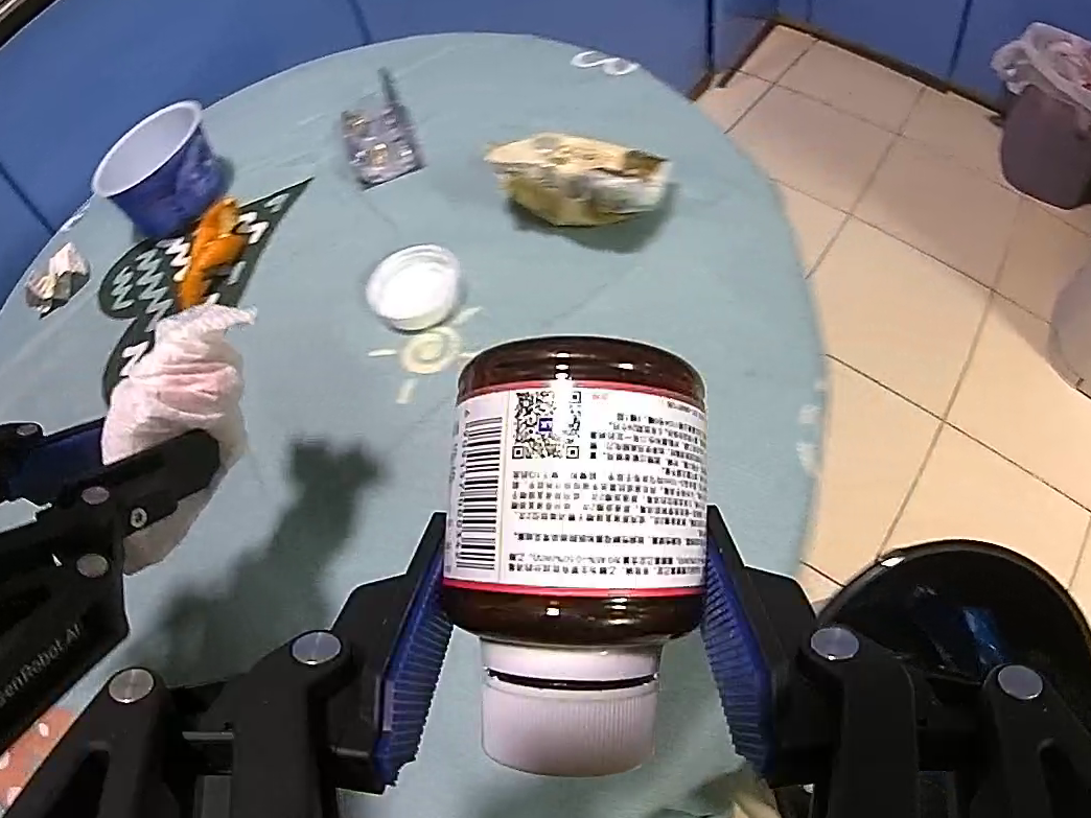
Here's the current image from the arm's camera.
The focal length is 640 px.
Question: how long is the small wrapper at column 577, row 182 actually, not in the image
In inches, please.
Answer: 3.0 inches

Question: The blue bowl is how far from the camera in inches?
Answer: 11.9 inches

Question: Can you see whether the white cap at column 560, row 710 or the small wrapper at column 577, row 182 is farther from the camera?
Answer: the small wrapper

